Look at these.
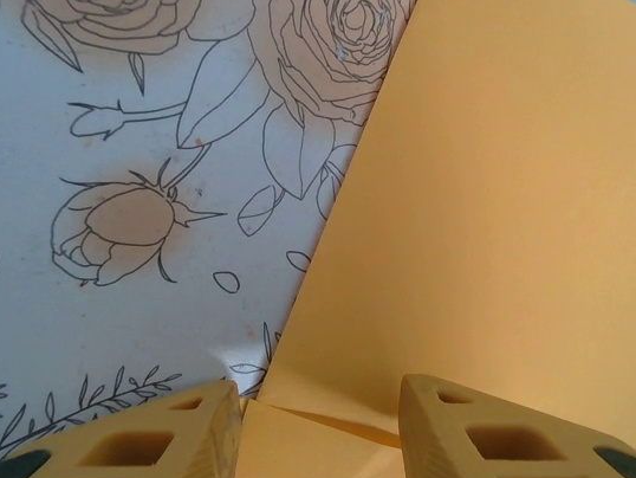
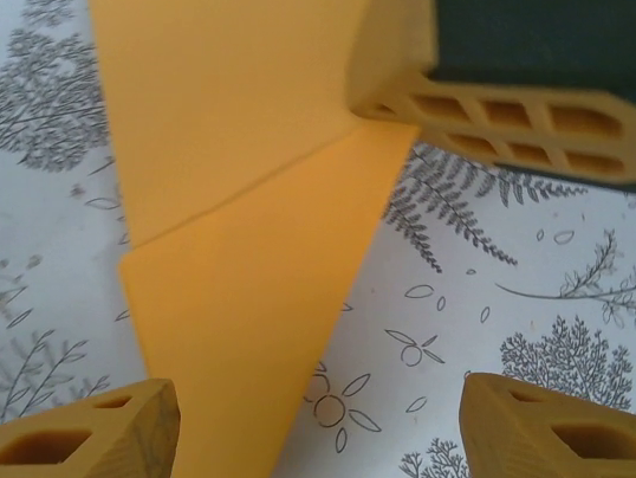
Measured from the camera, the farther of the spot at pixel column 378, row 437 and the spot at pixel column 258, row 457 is the spot at pixel column 378, row 437.
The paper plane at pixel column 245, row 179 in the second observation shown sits 12 centimeters from the camera.
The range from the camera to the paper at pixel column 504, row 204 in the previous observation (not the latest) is 11 centimeters.
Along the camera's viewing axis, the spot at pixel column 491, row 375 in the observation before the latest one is 12 centimeters out.
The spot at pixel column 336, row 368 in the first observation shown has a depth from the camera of 10 centimeters.
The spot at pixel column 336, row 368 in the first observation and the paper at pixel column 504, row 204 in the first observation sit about 6 centimeters from each other.
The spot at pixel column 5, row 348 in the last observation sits 14 centimeters from the camera.
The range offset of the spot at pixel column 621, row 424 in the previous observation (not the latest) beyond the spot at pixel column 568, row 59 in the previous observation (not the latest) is 3 centimeters.
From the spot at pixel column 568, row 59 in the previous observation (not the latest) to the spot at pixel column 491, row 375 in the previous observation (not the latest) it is 8 centimeters.
